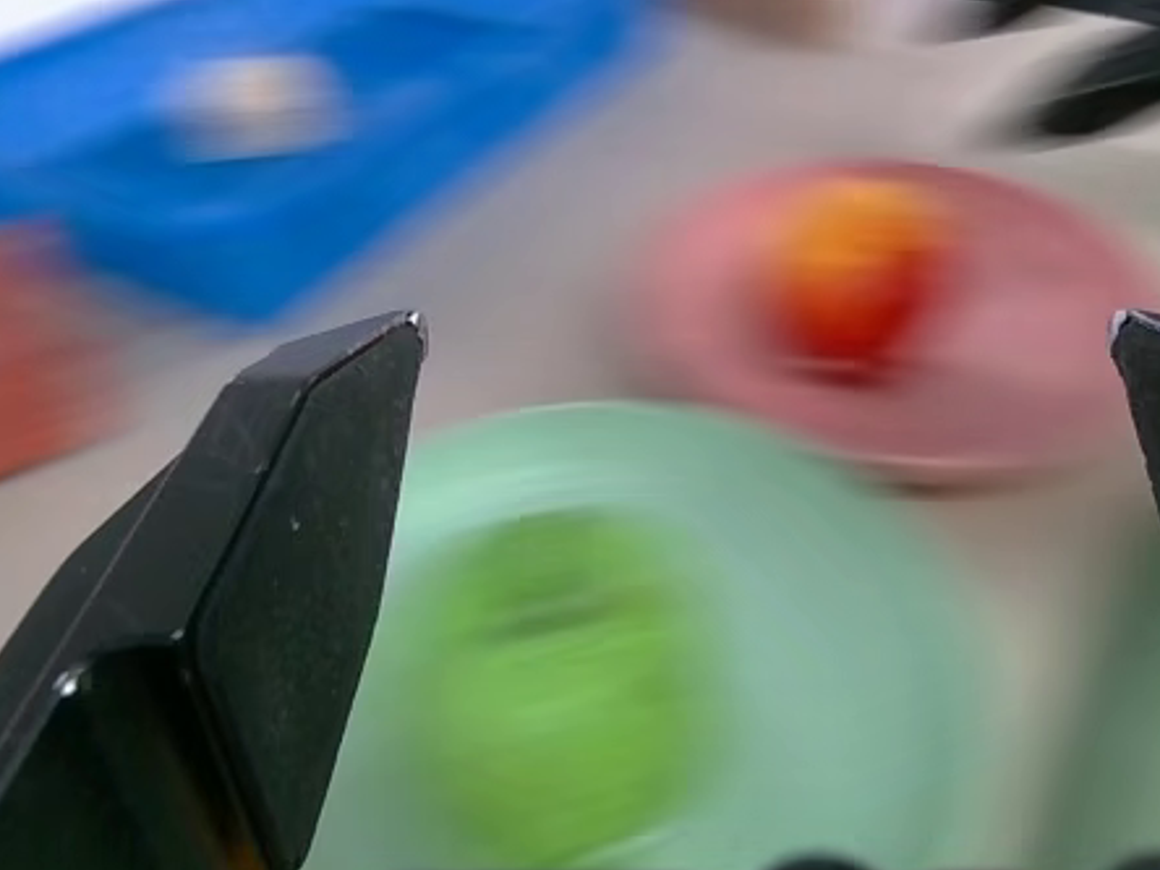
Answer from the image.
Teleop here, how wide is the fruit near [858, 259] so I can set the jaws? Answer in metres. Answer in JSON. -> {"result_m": 0.056}
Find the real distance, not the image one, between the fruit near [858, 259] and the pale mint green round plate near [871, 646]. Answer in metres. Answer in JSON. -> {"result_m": 0.127}
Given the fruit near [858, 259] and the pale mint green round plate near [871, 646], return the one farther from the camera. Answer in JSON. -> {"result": "fruit"}
